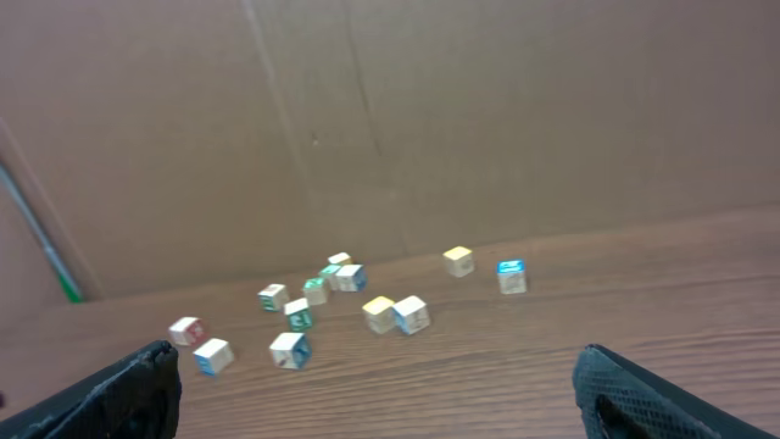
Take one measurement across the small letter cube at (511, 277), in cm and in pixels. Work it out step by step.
True size ≈ 4.0 cm
Edge pixels: (511, 260), (511, 293)
Apparent size = 293 − 260 = 33 px
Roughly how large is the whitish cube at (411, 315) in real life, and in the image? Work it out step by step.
True size ≈ 3.9 cm
Edge pixels: (403, 299), (419, 330)
Apparent size = √((419 − 403)² + (330 − 299)²) = 35 px
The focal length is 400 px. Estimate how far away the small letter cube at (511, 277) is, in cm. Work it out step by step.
Depth = focal length × true size ÷ apparent size = 400 × 4.0 ÷ 33 = 48.5 cm
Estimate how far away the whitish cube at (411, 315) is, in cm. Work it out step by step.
Depth = focal length × true size ÷ apparent size = 400 × 3.9 ÷ 35 = 44.6 cm
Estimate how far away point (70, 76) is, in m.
0.724
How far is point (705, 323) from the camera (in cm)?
35.8
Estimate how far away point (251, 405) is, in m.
0.420
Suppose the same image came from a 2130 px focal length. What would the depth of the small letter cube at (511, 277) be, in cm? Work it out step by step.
Depth = focal length × true size ÷ apparent size = 2130 × 4.0 ÷ 33 = 258.2 cm
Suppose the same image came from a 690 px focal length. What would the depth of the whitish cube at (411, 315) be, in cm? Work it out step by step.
Depth = focal length × true size ÷ apparent size = 690 × 3.9 ÷ 35 = 76.9 cm
